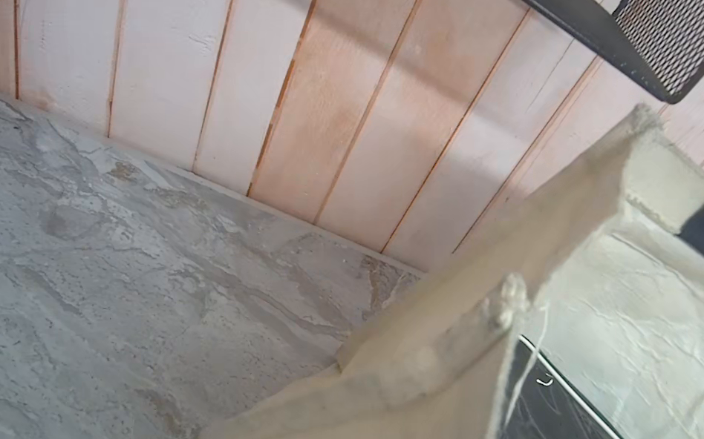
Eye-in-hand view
What distance separates the spot at pixel 280,238 from the camera?
Options: 1.459 m | 0.428 m | 0.791 m
0.428 m
Which one is more distant from the lens: the spot at pixel 406,253 or the spot at pixel 477,91?
Options: the spot at pixel 477,91 | the spot at pixel 406,253
the spot at pixel 406,253
how far away is the spot at pixel 276,131 from the camera in this shot
Options: 0.939 m | 0.429 m
0.429 m
Quick sanity check: the spot at pixel 165,18 more than 0.85 m out from the camera?
Options: Yes | No
No
From the camera, how far is the spot at pixel 180,188?
Options: 0.421 m | 0.300 m
0.421 m
What is the depth value of the spot at pixel 385,259?
Options: 0.234 m | 0.462 m | 0.909 m
0.462 m
